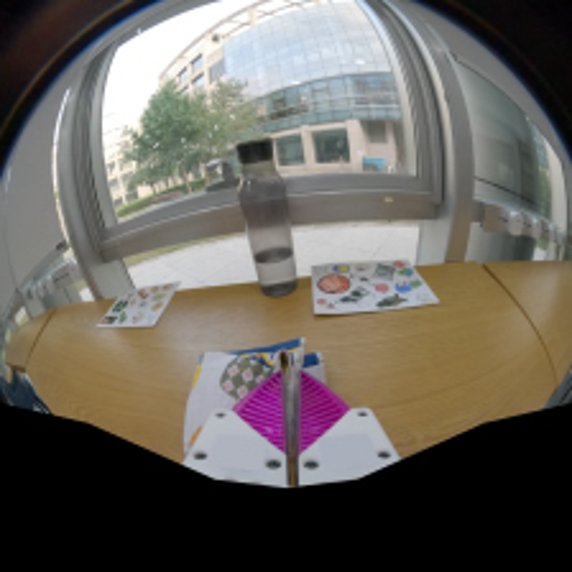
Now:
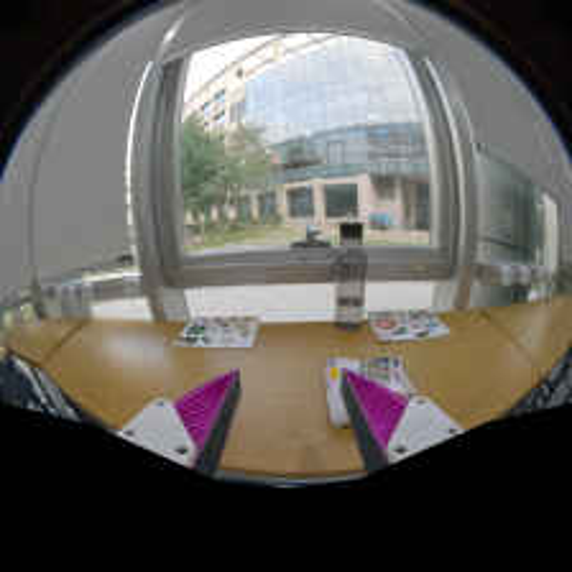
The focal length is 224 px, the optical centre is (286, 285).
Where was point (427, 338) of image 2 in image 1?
[397, 309]
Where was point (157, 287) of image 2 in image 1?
[88, 266]
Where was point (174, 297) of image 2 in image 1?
[112, 271]
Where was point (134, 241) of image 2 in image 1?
[63, 224]
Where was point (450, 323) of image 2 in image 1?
[437, 283]
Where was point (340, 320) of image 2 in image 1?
[262, 282]
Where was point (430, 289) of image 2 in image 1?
[414, 233]
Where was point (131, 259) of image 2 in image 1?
[65, 244]
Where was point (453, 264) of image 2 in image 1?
[441, 198]
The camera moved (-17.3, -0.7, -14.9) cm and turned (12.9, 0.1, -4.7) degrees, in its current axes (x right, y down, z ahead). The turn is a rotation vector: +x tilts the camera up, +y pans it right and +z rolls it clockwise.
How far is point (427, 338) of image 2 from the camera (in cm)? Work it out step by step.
Same point in image 1: (397, 309)
Lens distortion: too large to triangulate
Estimated depth ≈ 44.1 cm
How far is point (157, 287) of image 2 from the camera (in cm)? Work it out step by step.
Same point in image 1: (88, 266)
Lens distortion: too large to triangulate
Estimated depth ≈ 59.1 cm
